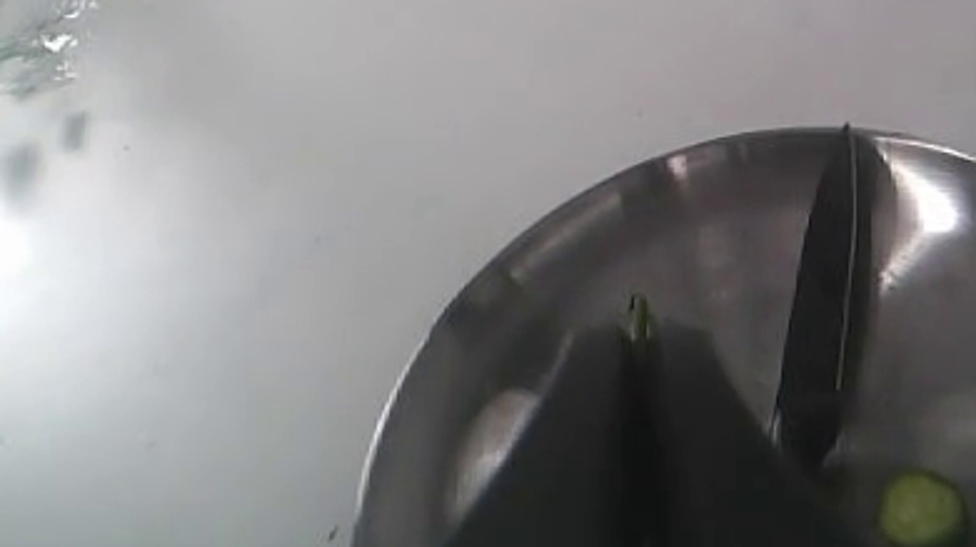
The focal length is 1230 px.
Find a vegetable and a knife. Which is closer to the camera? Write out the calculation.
Vegetable: at (922, 505), depth ≈ 34.5 cm
Knife: at (827, 323), depth ≈ 40.3 cm
Depths: 34.5 < 40.3
Answer: vegetable
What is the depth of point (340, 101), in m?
0.621
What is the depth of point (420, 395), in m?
0.446
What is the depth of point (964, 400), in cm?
38.1
